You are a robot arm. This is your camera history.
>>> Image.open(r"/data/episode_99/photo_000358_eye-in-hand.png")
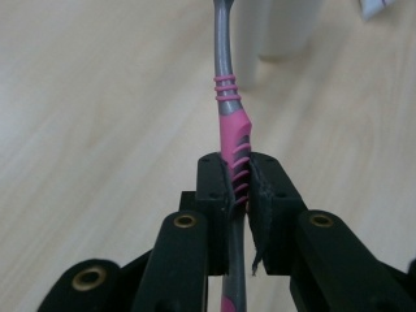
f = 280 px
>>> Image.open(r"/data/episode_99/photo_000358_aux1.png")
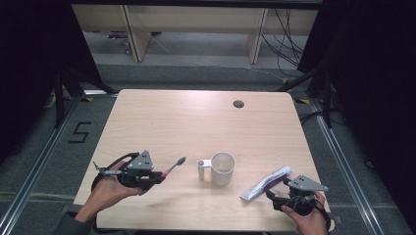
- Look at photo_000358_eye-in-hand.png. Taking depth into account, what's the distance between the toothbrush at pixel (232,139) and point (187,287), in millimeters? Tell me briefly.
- Best guess: 55 mm.
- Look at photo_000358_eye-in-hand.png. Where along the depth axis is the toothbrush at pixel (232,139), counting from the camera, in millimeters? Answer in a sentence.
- Its depth is about 96 mm.
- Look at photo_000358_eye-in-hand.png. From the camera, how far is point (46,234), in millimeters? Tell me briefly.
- About 199 mm.
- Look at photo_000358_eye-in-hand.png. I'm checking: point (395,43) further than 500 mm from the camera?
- No.
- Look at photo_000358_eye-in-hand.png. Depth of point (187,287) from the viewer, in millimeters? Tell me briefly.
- Looks like 50 mm.
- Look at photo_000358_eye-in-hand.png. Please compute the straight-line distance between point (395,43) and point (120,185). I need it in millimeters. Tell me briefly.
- Looks like 276 mm.
